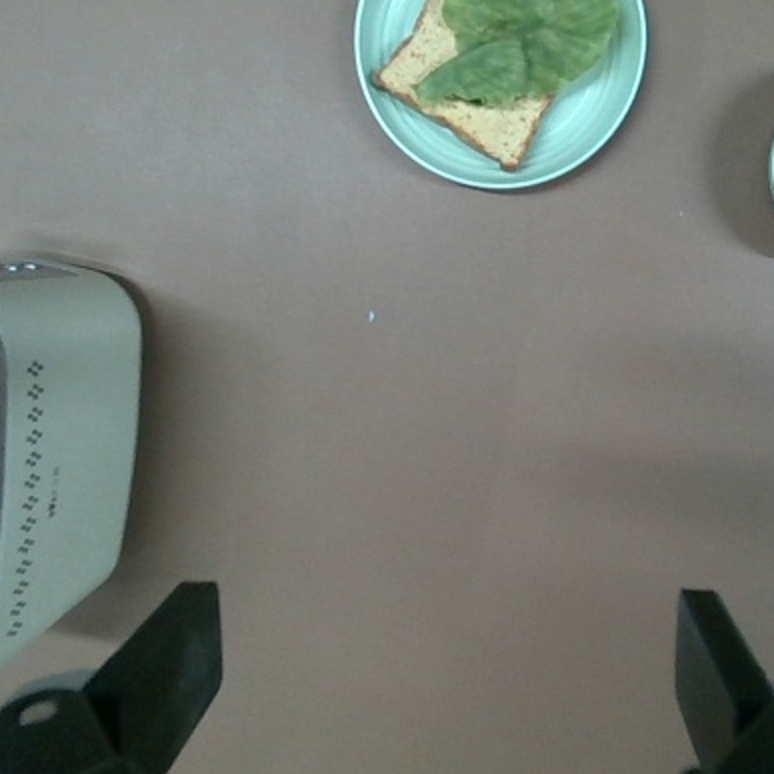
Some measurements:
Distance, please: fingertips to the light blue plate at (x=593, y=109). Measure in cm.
44.6 cm, roughly.

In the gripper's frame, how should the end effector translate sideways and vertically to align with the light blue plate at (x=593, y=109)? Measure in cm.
Shift 7.6 cm right and 18.9 cm up.

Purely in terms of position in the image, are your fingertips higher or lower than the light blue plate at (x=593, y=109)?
In the image, the fingertips appear lower than the light blue plate at (x=593, y=109).

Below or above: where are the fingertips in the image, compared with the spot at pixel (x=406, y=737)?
In the image, the fingertips are above the spot at pixel (x=406, y=737).

